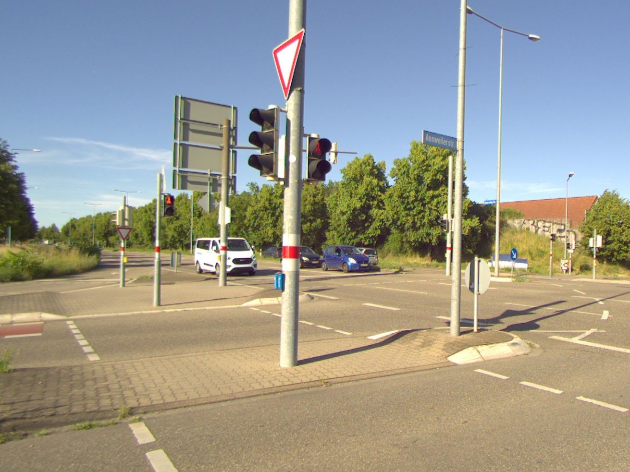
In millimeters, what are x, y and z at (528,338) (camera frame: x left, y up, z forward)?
(-3608, -1670, 7640)

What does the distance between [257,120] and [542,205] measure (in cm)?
7626

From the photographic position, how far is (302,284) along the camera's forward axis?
59.1 ft

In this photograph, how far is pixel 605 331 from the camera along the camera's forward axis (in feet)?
26.7

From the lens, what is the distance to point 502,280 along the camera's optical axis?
18.9m

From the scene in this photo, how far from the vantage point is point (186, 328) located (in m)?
9.02

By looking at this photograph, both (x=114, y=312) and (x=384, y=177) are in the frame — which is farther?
(x=384, y=177)

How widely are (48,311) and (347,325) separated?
6.84 metres

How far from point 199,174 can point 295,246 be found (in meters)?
13.7

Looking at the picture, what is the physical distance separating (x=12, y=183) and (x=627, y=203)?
47.6 m

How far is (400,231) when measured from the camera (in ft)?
169

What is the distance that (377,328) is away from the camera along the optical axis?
8.56 metres

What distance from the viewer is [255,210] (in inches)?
2951

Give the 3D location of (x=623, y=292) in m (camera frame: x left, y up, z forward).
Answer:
(-9.98, -1.75, 14.31)

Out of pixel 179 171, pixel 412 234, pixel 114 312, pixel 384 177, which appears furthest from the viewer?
pixel 384 177

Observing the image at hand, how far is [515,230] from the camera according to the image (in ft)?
158

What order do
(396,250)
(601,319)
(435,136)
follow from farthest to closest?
(396,250) > (601,319) > (435,136)

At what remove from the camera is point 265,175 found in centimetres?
594

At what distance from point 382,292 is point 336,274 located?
344 inches

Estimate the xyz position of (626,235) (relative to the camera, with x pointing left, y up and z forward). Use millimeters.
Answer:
(-27810, 62, 39491)

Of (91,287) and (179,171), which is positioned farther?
(179,171)

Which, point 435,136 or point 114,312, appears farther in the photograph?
point 114,312

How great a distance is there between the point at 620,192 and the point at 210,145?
38798 mm
